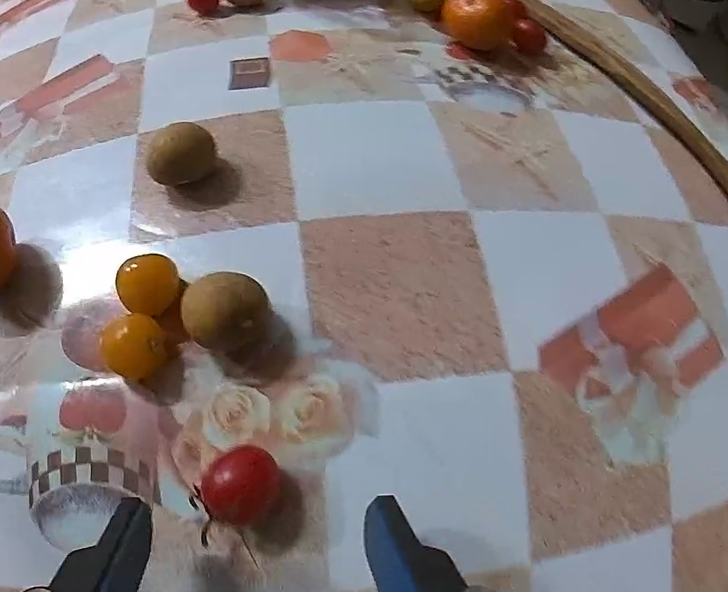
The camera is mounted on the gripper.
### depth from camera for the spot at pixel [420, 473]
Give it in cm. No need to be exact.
14

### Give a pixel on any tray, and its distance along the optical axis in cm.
No tray visible.

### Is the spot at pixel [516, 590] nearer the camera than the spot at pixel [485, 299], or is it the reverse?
spot at pixel [516, 590]

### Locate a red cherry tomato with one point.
[242, 483]

